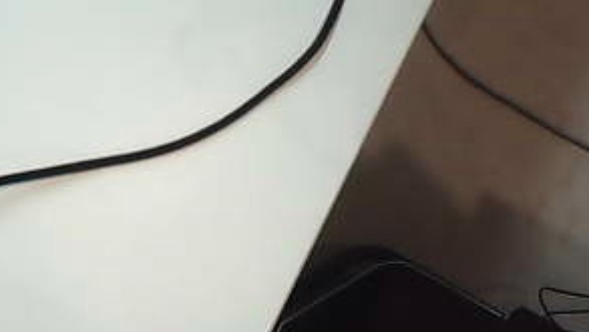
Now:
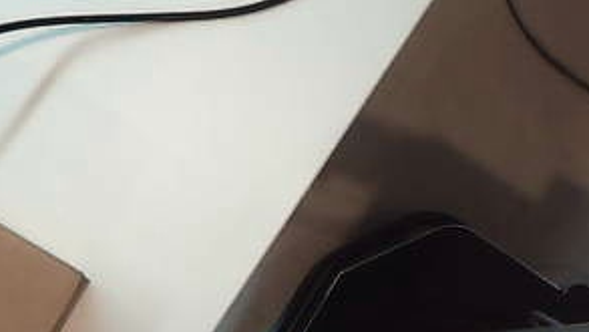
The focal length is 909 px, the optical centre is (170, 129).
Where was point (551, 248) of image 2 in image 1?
[488, 268]
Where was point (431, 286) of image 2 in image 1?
[376, 328]
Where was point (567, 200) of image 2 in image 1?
[498, 217]
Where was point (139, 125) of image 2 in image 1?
[64, 297]
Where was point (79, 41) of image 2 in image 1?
out of view
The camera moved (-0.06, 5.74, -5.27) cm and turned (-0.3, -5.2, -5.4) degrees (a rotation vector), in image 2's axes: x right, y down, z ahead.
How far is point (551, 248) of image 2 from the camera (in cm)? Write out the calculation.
In image 1: (488, 268)
Lens distortion: small
Corrected for the turn = (488, 268) rotated by (0.3, 5.2, 5.4) degrees = (568, 302)
Disparity in y = 302 - 248 = 54 px
Pixels from centre = 302 - 129 = 173 px
Depth = (focal length × move down - pixels from centre × move ahead) / disparity = (909 × 5.74 - 173 × (-5.27)) / 54 = (5217.66 - (-911.71)) / 54 = 6129.37 / 54 = 113.5 cm
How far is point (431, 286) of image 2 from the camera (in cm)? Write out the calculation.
In image 1: (376, 328)
Lens distortion: small
Corrected for the turn = (376, 328) rotated by (0.3, 5.2, 5.4) degrees = (444, 351)
Disparity in y = 351 - 286 = 65 px
Pixels from centre = 351 - 129 = 222 px
Depth = (focal length × move down - pixels from centre × move ahead) / disparity = (909 × 5.74 - 222 × (-5.27)) / 65 = (5217.66 - (-1169.94)) / 65 = 6387.6 / 65 = 98.3 cm
